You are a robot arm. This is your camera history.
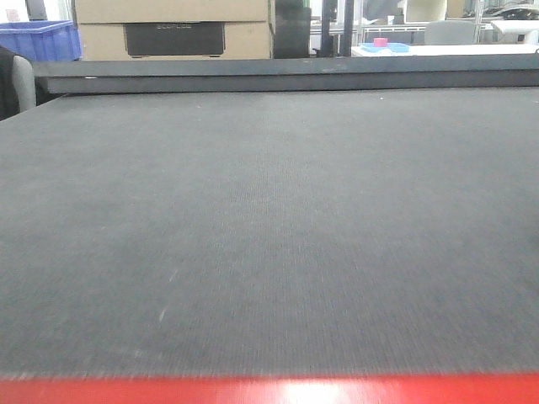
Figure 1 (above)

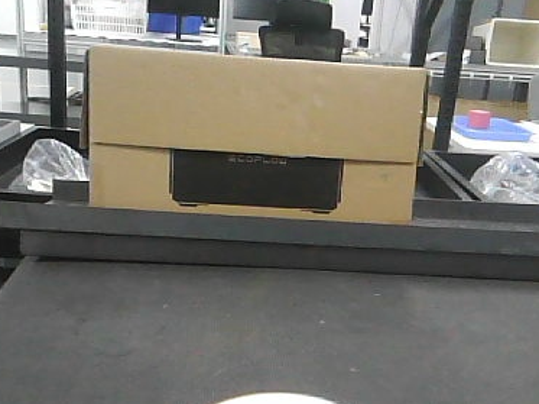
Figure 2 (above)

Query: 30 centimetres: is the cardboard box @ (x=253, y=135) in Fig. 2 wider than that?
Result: no
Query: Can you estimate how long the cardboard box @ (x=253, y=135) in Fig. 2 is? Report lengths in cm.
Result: It's about 45.4 centimetres long.
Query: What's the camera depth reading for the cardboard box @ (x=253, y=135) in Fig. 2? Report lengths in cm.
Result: It's 95.5 centimetres away.
